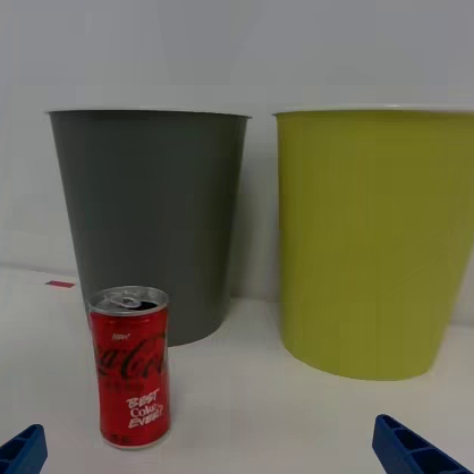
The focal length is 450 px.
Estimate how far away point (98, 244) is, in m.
0.422
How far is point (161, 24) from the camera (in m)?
0.513
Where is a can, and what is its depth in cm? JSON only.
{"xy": [129, 333], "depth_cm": 27.3}
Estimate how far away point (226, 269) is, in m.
0.487
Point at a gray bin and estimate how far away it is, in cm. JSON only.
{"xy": [163, 201], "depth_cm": 39.6}
